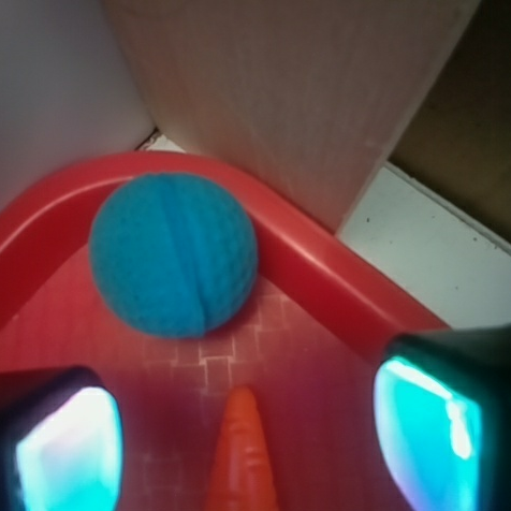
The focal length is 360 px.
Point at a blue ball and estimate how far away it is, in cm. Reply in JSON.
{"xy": [173, 254], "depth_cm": 6.8}
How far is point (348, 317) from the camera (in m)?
0.093
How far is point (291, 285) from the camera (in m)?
0.101
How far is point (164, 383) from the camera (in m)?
0.099
